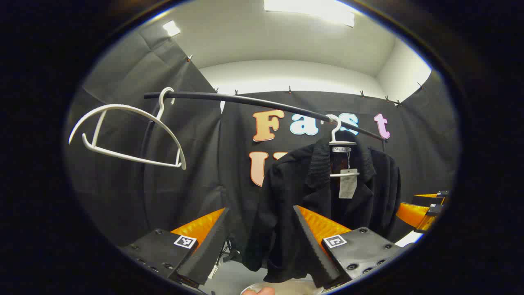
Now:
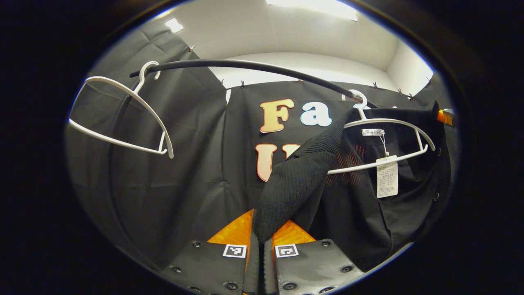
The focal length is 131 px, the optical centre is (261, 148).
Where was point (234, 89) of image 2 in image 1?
[228, 98]
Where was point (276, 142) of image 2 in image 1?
[267, 150]
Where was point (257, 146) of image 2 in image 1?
[250, 154]
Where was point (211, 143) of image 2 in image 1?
[208, 151]
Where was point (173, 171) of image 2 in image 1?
[174, 177]
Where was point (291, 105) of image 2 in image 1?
[281, 115]
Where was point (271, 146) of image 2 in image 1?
[263, 154]
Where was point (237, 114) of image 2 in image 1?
[231, 122]
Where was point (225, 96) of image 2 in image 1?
[219, 105]
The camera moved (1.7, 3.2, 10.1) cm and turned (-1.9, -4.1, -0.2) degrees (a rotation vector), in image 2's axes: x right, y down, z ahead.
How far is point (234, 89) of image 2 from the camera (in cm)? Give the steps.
Same point in image 1: (228, 98)
Lens distortion: too large to triangulate
Depth ~ 137.9 cm
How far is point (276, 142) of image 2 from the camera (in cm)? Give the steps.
Same point in image 1: (267, 150)
Lens distortion: small
Corrected for the turn = (267, 150) rotated by (1.9, 4.1, 0.2) degrees = (276, 146)
Shift in y = 146 - 142 = 4 px, too small to triangulate
Depth ~ 95.3 cm
